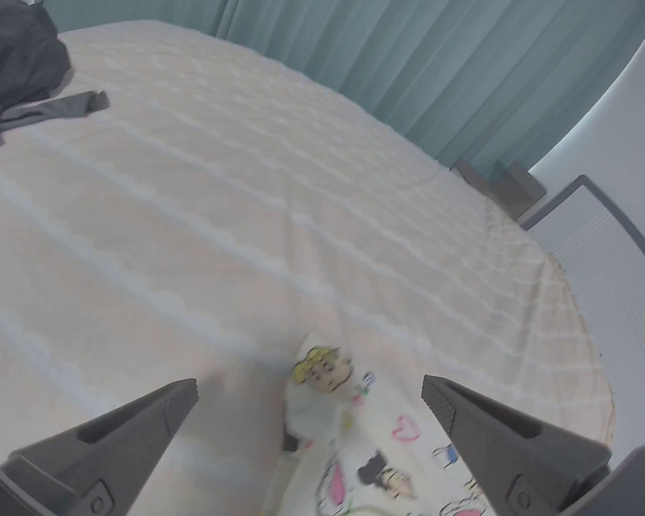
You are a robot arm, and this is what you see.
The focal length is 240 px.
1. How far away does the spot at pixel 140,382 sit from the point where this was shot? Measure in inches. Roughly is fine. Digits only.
4
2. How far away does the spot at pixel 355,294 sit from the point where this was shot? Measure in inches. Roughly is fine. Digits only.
9
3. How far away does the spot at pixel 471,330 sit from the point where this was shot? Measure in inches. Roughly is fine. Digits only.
12
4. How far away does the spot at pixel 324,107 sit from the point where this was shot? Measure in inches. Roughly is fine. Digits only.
23
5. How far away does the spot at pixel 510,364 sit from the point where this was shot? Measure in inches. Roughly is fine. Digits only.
12
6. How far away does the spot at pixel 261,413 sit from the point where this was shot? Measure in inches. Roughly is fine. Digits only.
5
